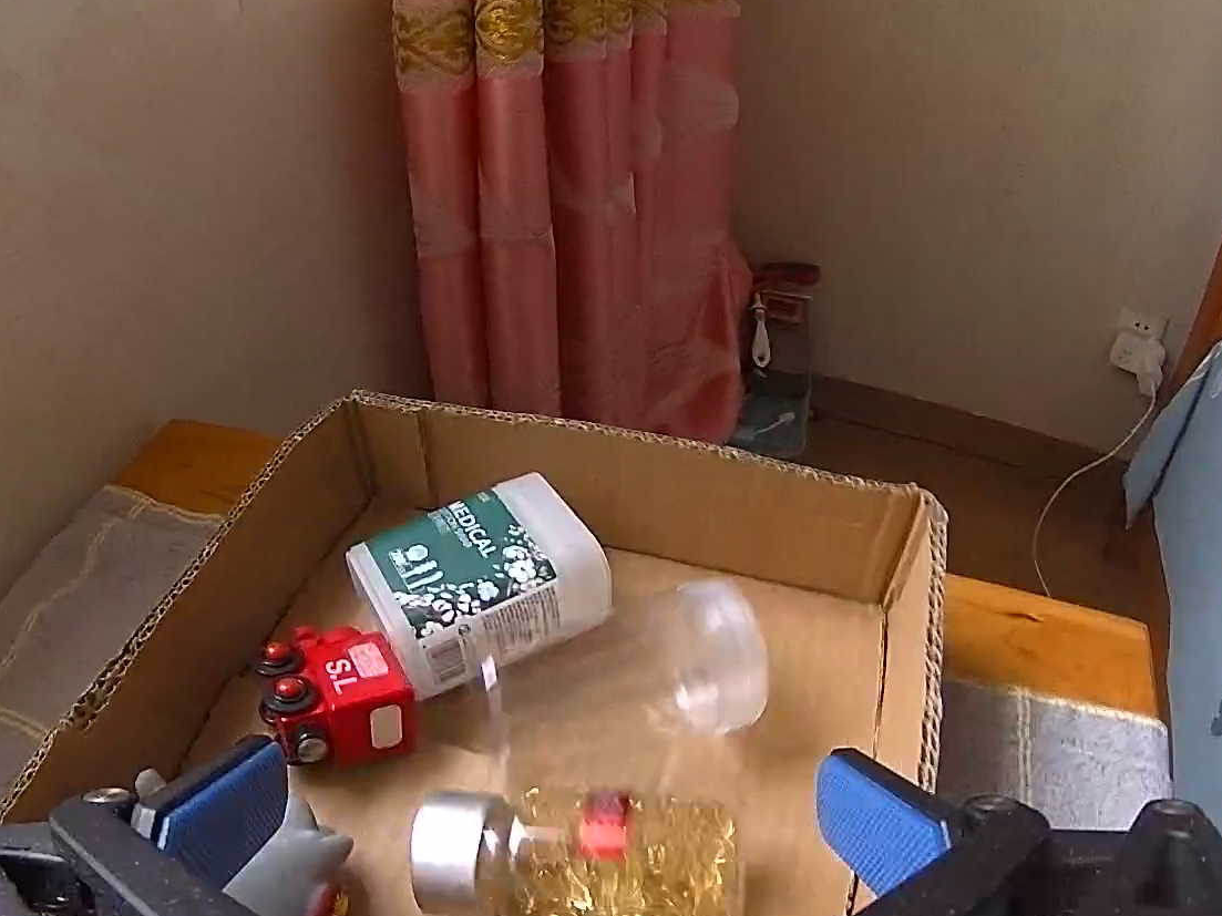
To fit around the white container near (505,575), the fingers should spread 3.3 inches.
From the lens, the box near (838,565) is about 12.7 inches away.
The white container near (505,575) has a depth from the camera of 11.4 inches.
